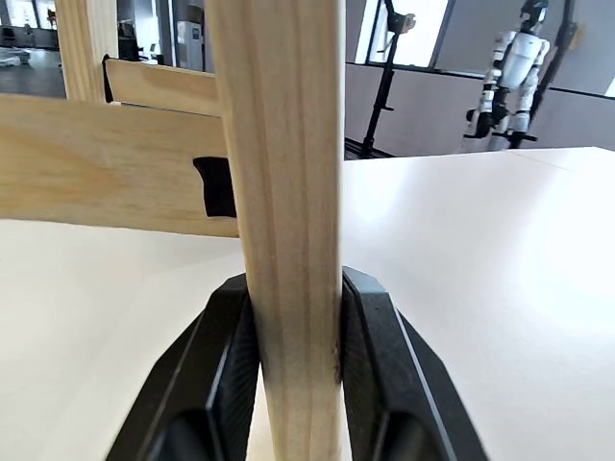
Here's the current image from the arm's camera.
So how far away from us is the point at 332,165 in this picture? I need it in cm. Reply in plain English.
From the viewpoint of this photo, the point at 332,165 is 6.3 centimeters away.
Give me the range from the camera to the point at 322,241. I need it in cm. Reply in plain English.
The depth of the point at 322,241 is 6.8 centimeters.
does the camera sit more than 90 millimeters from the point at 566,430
Yes.
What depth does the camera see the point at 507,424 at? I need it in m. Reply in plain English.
The point at 507,424 lies at roughly 0.147 meters from the camera.
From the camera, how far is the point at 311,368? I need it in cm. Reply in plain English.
The point at 311,368 has a depth from the camera of 8.0 centimeters.
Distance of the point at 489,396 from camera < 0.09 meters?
No.
